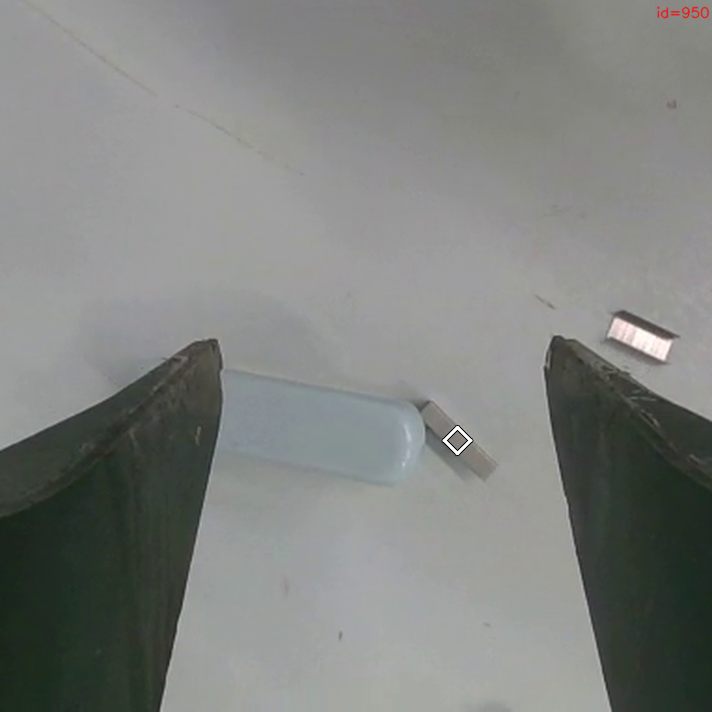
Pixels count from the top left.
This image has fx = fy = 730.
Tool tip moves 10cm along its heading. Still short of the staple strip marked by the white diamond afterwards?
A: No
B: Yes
A
